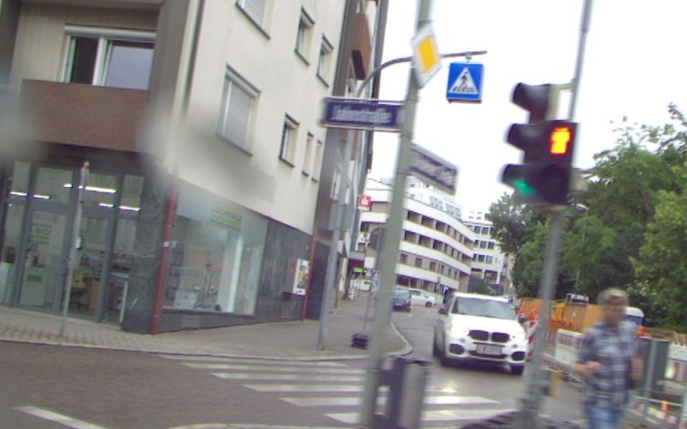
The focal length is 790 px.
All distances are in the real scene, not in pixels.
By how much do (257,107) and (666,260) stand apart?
2040 centimetres

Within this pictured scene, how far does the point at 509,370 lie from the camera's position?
18416mm

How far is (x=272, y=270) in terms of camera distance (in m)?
22.7

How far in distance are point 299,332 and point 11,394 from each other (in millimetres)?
13384

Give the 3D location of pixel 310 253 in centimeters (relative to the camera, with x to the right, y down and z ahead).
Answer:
(-105, 124, 2547)

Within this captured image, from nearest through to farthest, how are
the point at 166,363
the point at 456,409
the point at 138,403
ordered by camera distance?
the point at 138,403, the point at 456,409, the point at 166,363

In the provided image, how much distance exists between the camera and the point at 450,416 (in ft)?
33.4

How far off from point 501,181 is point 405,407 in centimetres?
185

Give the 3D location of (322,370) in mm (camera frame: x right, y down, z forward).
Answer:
(-376, 2700, 13932)

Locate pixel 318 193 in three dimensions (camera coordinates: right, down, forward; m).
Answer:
(-0.80, -0.61, 25.64)

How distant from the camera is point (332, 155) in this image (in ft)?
85.2

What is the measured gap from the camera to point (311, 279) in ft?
90.6

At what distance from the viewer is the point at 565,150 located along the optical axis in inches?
211

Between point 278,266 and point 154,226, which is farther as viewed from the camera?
point 278,266

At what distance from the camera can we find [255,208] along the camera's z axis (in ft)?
68.6

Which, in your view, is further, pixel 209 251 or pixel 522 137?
pixel 209 251

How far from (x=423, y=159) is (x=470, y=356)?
451 inches

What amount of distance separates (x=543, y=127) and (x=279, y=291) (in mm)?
18498

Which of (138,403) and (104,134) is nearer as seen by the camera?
(138,403)

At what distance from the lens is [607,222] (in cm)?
4956

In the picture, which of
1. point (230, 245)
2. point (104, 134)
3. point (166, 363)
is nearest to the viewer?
point (166, 363)

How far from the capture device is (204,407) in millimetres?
8851

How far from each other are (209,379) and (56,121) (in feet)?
25.7
